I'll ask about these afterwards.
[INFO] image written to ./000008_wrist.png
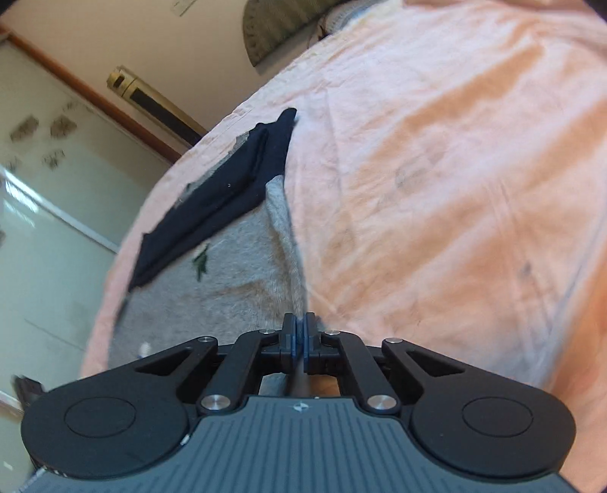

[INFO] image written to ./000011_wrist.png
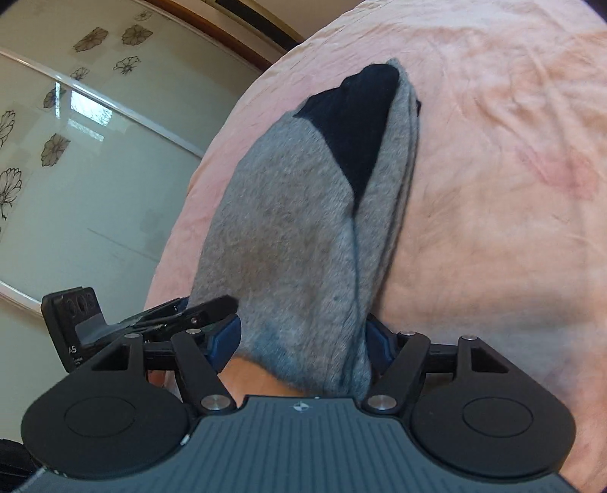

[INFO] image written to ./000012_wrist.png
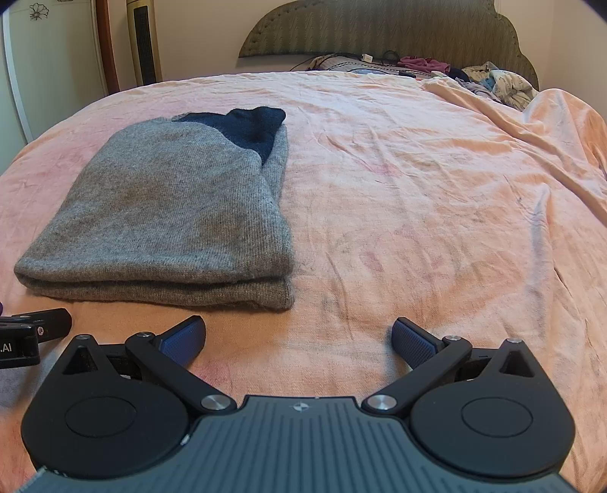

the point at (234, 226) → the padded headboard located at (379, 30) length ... 1.60 metres.
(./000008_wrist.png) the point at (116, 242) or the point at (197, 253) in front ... The point at (197, 253).
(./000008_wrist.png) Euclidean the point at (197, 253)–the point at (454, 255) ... 0.28 metres.
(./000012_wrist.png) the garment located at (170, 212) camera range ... 0.18 metres.
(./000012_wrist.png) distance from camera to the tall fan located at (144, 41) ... 0.87 metres.
